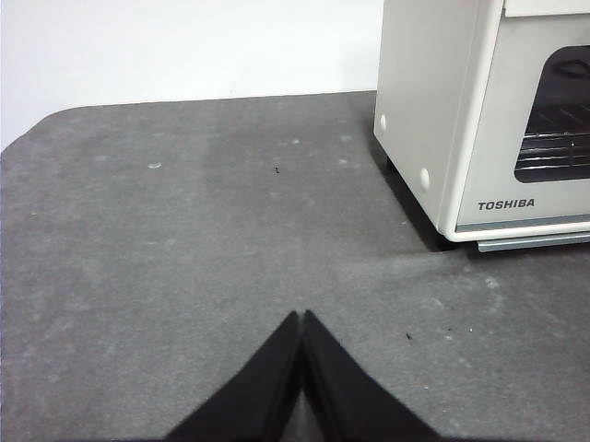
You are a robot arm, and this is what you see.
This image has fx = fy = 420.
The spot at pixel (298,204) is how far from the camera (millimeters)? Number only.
404
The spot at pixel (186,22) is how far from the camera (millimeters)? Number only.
619
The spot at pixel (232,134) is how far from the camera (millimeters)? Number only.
557
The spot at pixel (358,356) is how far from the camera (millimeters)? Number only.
254
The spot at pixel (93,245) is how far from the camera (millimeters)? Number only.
356
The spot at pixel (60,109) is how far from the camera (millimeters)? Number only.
660
